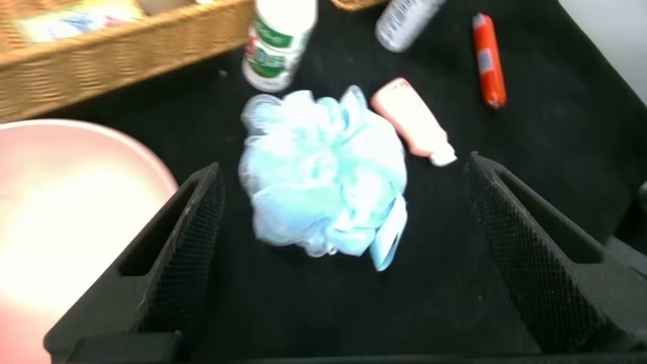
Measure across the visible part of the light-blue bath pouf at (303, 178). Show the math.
Actual size ≈ 13.1 cm
Edges: (240, 178), (406, 178)
Size in the image = 406 − 240 = 166 px
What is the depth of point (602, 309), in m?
0.065
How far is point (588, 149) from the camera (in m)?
0.513
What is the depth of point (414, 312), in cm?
31.4
